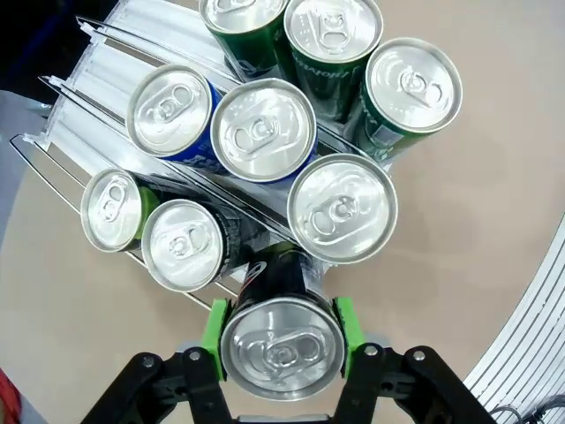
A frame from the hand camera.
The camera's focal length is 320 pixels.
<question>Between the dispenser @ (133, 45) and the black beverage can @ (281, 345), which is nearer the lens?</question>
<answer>Should be the black beverage can.</answer>
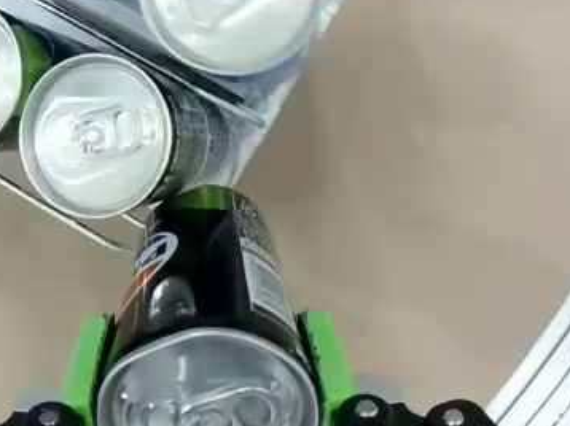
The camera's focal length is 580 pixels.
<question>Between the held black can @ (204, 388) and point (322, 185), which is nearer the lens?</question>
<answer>Should be the held black can @ (204, 388).</answer>
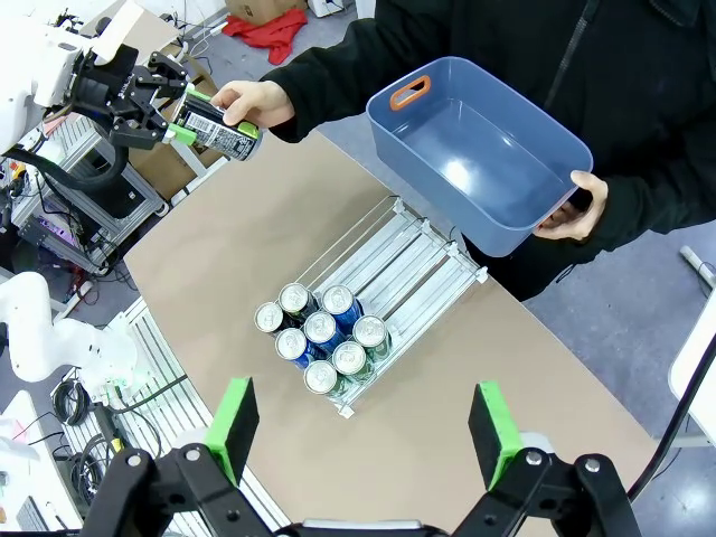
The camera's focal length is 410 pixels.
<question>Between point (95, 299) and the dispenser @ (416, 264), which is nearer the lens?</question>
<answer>Should be the dispenser @ (416, 264).</answer>
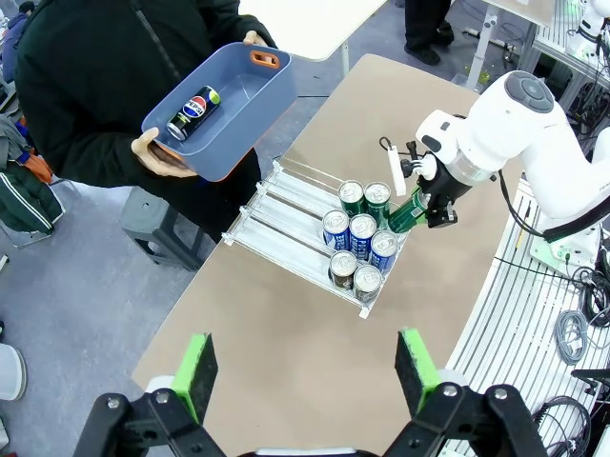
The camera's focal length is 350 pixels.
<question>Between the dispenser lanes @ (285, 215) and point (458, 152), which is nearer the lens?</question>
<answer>Should be point (458, 152).</answer>
